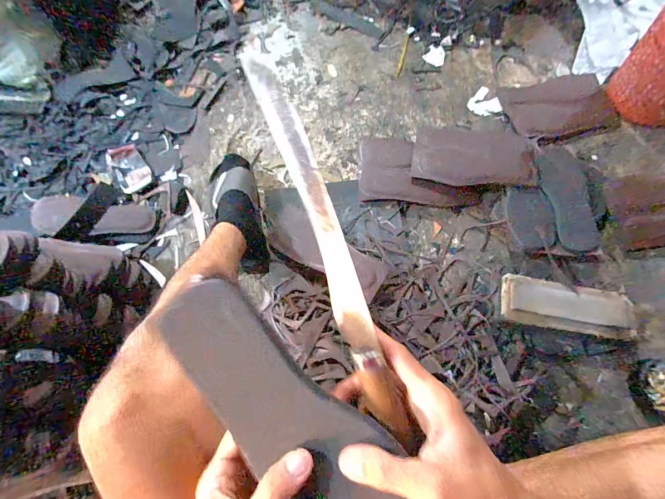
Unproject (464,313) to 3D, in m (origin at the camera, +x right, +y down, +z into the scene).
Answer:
(0.255, 0.123, 0.608)

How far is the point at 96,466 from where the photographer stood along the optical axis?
9.14 inches

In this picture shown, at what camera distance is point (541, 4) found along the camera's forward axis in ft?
2.670

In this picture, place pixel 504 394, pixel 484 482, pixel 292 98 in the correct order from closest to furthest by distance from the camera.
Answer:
pixel 484 482 → pixel 504 394 → pixel 292 98

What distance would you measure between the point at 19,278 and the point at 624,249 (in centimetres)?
112.4

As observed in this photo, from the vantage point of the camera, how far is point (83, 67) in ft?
2.603

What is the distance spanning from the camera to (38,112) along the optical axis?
77.1 centimetres

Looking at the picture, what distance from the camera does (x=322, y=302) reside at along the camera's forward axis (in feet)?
1.956

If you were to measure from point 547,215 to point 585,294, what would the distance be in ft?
0.529

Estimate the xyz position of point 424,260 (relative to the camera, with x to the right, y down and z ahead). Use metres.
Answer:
(0.192, 0.024, 0.658)

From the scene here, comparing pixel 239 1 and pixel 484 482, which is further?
pixel 239 1

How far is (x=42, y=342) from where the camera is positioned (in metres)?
0.458

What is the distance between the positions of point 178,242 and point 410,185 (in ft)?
1.722

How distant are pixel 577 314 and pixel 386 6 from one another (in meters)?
0.915

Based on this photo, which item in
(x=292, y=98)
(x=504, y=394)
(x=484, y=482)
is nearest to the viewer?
(x=484, y=482)

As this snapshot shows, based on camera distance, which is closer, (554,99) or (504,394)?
(504,394)

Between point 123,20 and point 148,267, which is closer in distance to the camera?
point 148,267

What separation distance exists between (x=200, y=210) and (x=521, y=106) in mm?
805

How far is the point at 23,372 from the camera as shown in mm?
433

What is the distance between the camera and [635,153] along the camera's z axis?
782 millimetres

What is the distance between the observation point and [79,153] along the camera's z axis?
0.732m

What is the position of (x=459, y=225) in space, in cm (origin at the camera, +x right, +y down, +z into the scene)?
(27.5, -5.2, 67.9)

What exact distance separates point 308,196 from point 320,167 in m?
0.555
